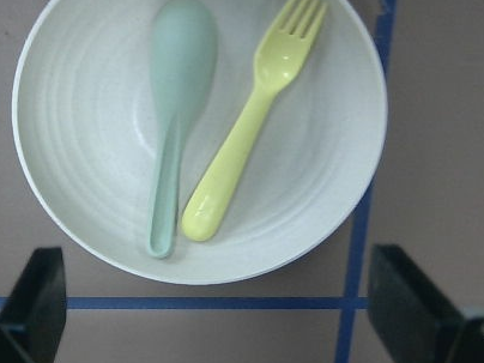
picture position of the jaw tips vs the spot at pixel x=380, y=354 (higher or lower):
Higher
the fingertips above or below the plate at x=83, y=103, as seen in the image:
Below
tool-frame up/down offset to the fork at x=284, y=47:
Up: 51 mm
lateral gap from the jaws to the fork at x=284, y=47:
Right: 43 mm
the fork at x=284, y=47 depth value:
303 mm
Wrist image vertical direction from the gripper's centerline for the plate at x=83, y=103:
Up
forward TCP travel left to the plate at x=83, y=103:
162 mm
